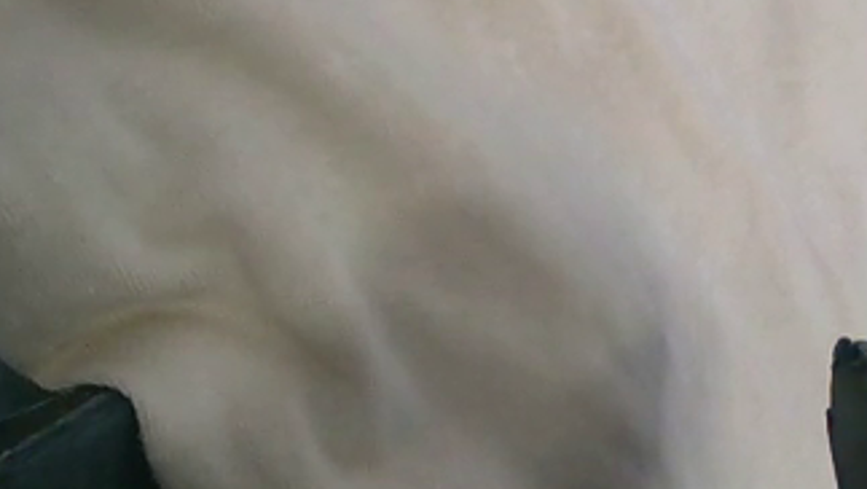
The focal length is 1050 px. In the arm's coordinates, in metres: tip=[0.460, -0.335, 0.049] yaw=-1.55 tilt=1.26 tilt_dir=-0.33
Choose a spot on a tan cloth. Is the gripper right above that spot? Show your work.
Tan cloth: at (382, 22)
Going straight down, the gripper lands at: (509, 358)
Offset right in the picture ≈ -0.024 m
Offset up in the picture ≈ 0.044 m
Picture right, in the arm's axes = (cos(yaw), sin(yaw)) = (cos(-1.55), sin(-1.55)) = (0.021, -1.000)
Picture up, in the arm's axes = (-sin(yaw), cos(yaw)) = (1.000, 0.021)
Move = offset right · picture right + offset up · picture up = -0.024 · (0.021, -1.000) + 0.044 · (1.000, 0.021) = (0.043, 0.025) m
New position = tip + move = (0.460, -0.335) + (0.043, 0.025) = (0.503, -0.310) m
Distance to move = √(0.043² + 0.025²) = 0.050 m
Lined up (within 0.02 m)? 0.050 ≥ 0.02, so no
